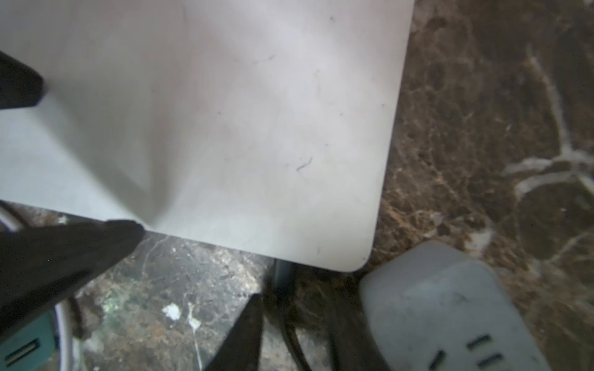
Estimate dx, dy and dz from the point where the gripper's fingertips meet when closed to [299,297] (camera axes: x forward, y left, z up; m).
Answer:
(0.004, -0.001, 0.000)

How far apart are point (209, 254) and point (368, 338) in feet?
0.250

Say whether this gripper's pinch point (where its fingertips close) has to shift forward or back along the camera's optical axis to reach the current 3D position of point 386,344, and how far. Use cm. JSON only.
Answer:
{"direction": "back", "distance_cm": 2.6}

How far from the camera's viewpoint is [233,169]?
0.085 meters

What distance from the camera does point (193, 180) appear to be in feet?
0.287

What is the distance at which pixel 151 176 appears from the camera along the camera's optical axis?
0.294ft

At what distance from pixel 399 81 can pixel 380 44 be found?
0.58 inches

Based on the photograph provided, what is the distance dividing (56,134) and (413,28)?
16.4 centimetres

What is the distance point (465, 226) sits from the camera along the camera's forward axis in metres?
0.091

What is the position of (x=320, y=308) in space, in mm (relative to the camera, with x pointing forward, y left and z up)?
(99, -12, -55)

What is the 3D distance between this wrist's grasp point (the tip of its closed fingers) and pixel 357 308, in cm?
2.8

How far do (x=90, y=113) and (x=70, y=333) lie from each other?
110mm

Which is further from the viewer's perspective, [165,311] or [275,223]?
[165,311]

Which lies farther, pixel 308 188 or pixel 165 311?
pixel 165 311

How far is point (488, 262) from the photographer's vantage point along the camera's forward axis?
0.090 meters

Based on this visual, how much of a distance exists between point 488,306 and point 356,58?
0.296ft

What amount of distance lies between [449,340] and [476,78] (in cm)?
9.5

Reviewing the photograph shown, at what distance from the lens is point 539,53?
85 millimetres

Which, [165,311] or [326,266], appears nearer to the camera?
[326,266]

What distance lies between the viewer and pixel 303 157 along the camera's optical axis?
0.270 feet

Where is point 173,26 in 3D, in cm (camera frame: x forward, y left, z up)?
(8.5, 5.0, 6.0)

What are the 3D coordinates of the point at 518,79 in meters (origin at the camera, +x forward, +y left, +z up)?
(0.086, -0.093, 0.041)

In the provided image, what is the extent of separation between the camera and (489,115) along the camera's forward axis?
0.288 ft

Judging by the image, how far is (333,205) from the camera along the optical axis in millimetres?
82

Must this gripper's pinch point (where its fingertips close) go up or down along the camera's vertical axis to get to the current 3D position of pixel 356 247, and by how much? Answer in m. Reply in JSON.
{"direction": "up", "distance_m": 0.027}
